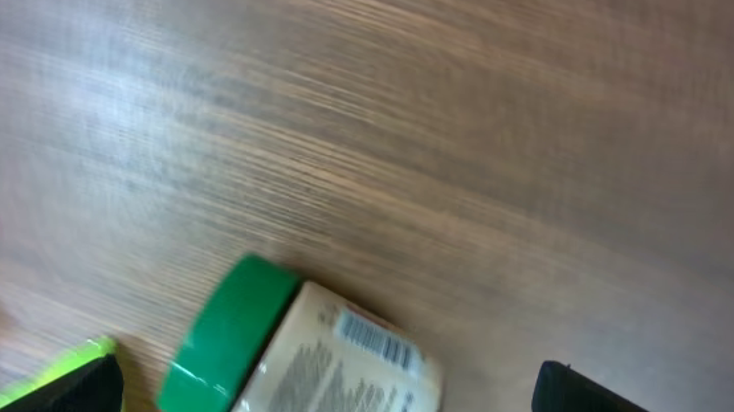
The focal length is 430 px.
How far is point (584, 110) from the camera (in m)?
0.185
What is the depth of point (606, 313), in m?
0.188
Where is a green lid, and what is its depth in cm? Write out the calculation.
Pixel: (215, 362)
Endpoints: (195, 325), (256, 358)
Span in the image = sqrt((256 - 195)^2 + (358 - 325)^2) = 69 px
Real span: about 2.2 cm
Depth = focal length * real span / span in the image = 430 * 2.2 / 69 = 13.7 cm
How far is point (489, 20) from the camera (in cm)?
18.6
